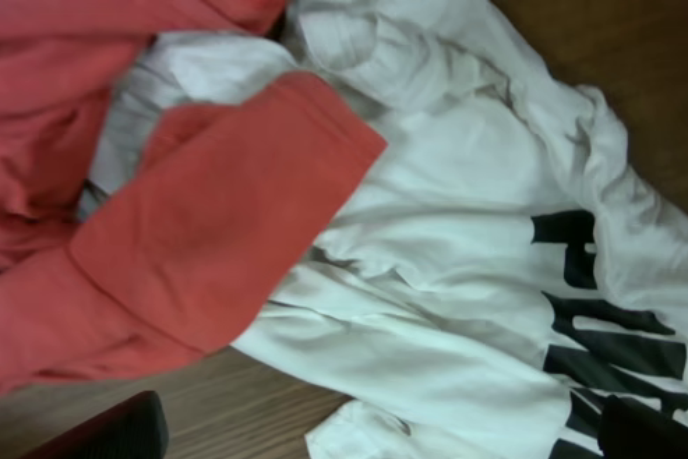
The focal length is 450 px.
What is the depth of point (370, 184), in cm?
23.8
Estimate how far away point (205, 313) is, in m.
0.218
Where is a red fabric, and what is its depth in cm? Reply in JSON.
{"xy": [124, 302], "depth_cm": 20.7}
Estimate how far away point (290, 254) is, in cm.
22.5
